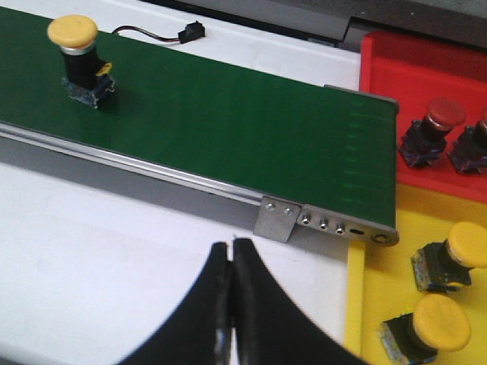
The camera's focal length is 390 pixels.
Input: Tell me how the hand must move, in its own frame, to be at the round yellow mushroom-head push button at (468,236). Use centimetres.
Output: 18.8 to the right; 9.2 down; 17.2 forward
